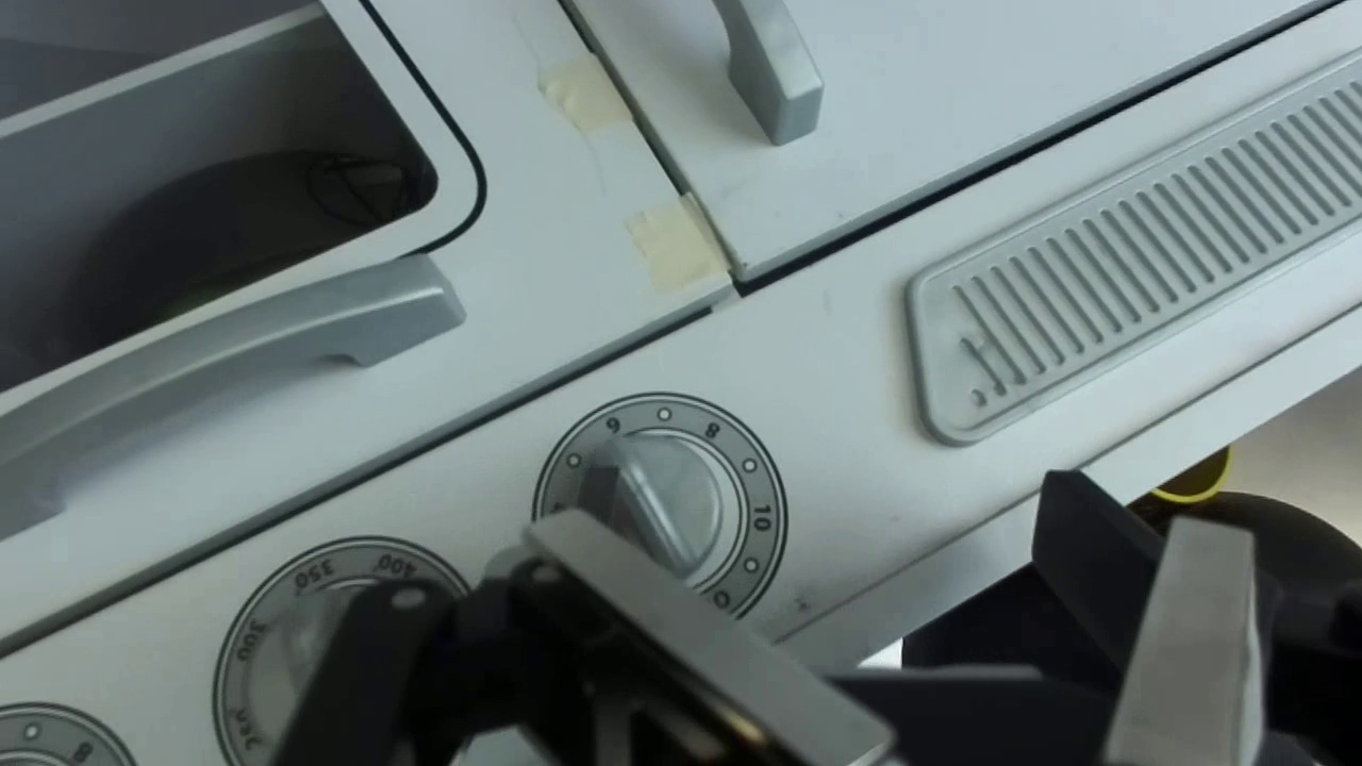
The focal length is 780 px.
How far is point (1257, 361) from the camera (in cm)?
19.2
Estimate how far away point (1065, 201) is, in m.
0.203
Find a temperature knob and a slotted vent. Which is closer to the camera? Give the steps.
Temperature knob: at (301, 642), depth ≈ 16.6 cm
Slotted vent: at (1139, 255), depth ≈ 20.0 cm
Comparison: 16.6 < 20.0
Closer to the camera: temperature knob
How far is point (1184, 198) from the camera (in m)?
0.207
